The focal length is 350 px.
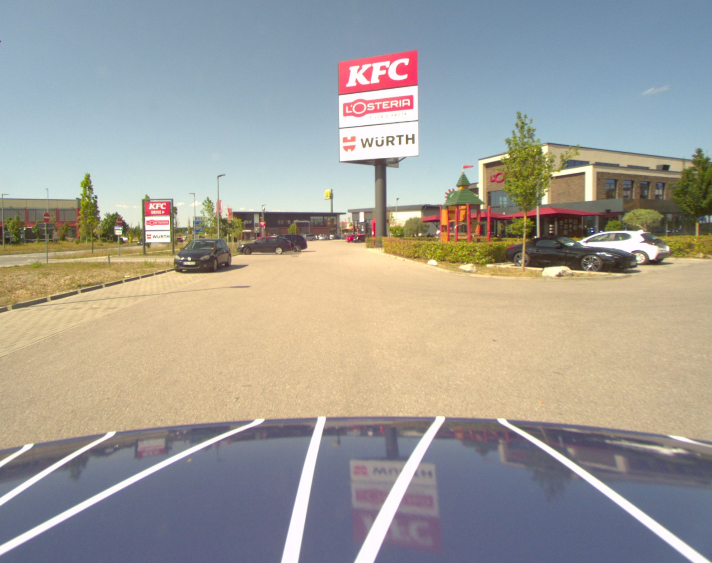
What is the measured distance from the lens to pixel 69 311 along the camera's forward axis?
7.64 metres

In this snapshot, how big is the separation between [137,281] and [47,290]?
4.01 m

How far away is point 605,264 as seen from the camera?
13123 mm

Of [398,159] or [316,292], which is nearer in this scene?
[316,292]

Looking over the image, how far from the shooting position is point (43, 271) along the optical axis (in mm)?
15155

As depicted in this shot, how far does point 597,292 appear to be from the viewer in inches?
402

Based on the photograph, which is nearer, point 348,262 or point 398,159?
point 348,262

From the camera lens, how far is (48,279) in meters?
13.6

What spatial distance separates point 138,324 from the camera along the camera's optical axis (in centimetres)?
658

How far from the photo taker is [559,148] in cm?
3302

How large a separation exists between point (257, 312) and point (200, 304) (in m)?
1.83

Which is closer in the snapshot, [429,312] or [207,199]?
[429,312]

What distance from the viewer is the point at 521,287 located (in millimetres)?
11002

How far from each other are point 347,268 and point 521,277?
7523 mm

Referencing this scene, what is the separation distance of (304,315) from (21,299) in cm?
1248

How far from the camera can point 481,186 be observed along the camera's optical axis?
39456 millimetres

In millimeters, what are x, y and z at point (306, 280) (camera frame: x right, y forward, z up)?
(-1918, 12928, 77)

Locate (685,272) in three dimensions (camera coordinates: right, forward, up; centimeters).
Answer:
(1207, 1437, 42)

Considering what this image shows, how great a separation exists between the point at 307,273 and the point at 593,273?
1060cm

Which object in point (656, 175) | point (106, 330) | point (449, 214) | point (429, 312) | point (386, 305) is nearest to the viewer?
point (106, 330)

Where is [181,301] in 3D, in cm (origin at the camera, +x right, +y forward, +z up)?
(-459, 884, -52)

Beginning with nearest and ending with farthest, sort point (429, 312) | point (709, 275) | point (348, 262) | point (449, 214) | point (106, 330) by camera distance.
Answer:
point (106, 330) < point (429, 312) < point (709, 275) < point (348, 262) < point (449, 214)

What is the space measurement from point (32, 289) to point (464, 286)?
53.0 ft
